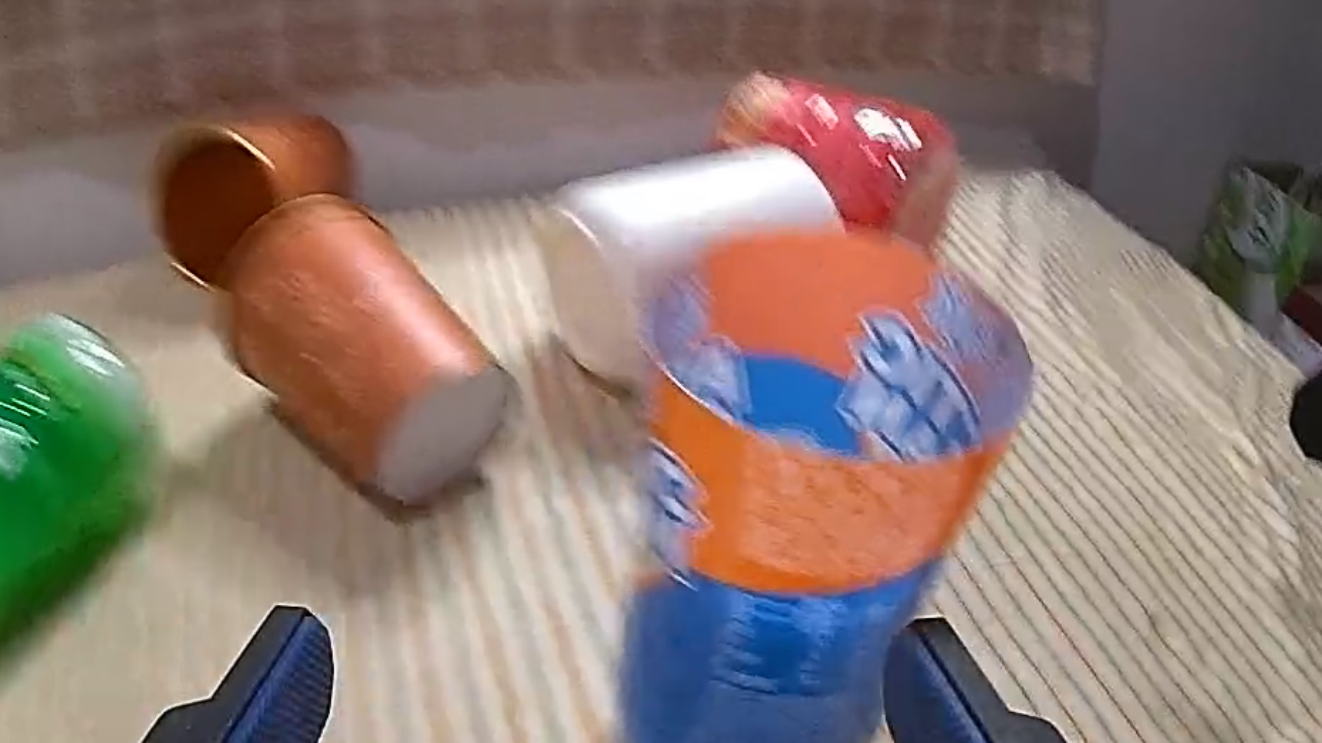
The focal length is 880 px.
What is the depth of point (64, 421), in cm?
21.4
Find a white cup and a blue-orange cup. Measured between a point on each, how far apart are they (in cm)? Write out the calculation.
White cup: at (623, 232), depth ≈ 28.4 cm
Blue-orange cup: at (845, 392), depth ≈ 16.3 cm
Difference in the image plane ≈ 6.6 cm
Depth difference = 28.4 - 16.3 = 12.1 cm
Total distance = √(difference in the image plane² + depth difference²) = √(6.6² + 12.1²) = 13.8 cm
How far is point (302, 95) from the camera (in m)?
0.390
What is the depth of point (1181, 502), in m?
0.283
